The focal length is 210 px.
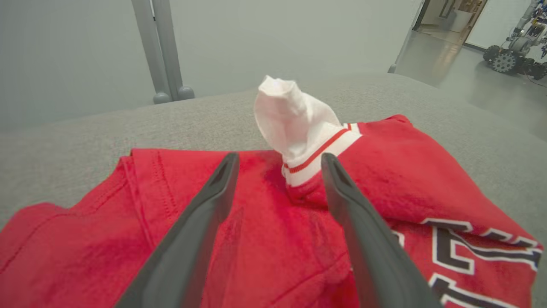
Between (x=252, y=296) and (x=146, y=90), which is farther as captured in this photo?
(x=146, y=90)

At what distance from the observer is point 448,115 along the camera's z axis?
0.35m

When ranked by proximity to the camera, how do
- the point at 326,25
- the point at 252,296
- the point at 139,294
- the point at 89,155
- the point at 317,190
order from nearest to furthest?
the point at 139,294, the point at 252,296, the point at 317,190, the point at 89,155, the point at 326,25

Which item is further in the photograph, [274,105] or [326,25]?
[326,25]

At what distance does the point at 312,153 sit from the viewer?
137 mm

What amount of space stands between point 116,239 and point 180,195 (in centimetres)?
4.1

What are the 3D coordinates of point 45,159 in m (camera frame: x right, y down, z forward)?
(-0.203, 0.013, 0.174)

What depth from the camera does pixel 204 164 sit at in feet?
0.53

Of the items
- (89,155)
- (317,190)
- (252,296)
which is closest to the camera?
(252,296)

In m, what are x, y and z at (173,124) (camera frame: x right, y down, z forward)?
(-0.114, -0.024, 0.234)

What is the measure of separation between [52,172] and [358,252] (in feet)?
0.76

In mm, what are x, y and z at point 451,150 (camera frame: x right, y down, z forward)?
(222, 7, 253)

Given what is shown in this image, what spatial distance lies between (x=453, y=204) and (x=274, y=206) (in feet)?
0.35

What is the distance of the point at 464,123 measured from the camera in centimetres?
33.2

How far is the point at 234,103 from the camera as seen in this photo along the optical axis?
0.969ft

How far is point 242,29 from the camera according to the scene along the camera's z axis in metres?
0.57

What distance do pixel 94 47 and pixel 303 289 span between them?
1.902 feet

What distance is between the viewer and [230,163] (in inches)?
3.62

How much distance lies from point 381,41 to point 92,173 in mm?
1038

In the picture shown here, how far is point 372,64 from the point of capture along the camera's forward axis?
0.92 meters

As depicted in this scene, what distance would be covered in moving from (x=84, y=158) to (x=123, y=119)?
74mm

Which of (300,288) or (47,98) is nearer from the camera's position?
(300,288)

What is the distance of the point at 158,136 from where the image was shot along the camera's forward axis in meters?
0.21
